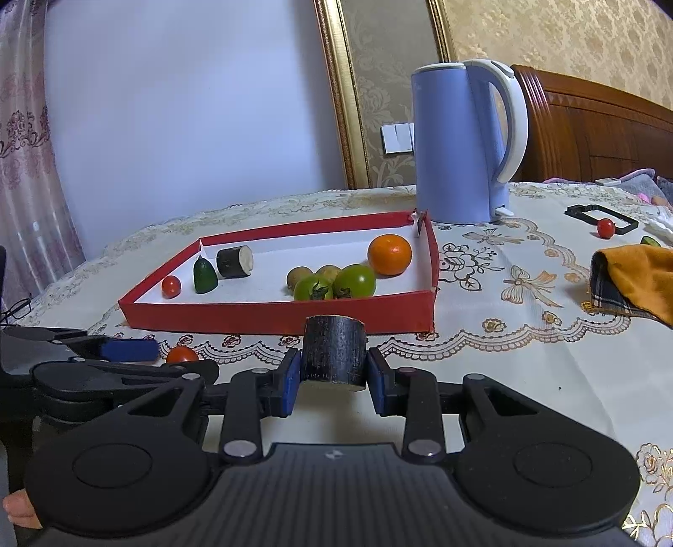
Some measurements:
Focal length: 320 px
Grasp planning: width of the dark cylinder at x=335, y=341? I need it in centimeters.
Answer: Approximately 2.7 cm.
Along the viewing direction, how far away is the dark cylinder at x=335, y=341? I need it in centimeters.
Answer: Approximately 12.8 cm.
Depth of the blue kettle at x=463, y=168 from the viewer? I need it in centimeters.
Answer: Approximately 38.0 cm.
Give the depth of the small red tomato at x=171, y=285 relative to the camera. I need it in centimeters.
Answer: Approximately 34.2 cm.
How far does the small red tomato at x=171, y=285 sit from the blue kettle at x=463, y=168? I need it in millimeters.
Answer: Approximately 403 mm.
